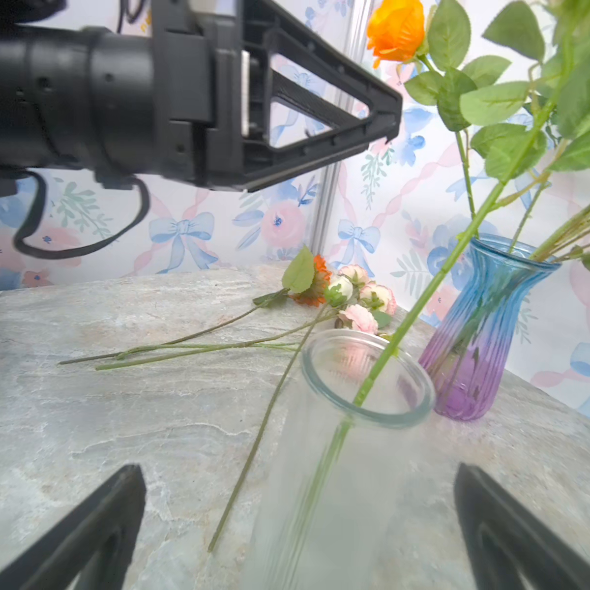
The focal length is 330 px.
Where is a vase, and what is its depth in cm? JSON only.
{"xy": [464, 355], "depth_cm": 43.5}
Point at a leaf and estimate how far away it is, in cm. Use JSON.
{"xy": [448, 35], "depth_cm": 33.7}
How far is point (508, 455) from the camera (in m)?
0.413
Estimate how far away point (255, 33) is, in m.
0.130
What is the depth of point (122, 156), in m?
0.155
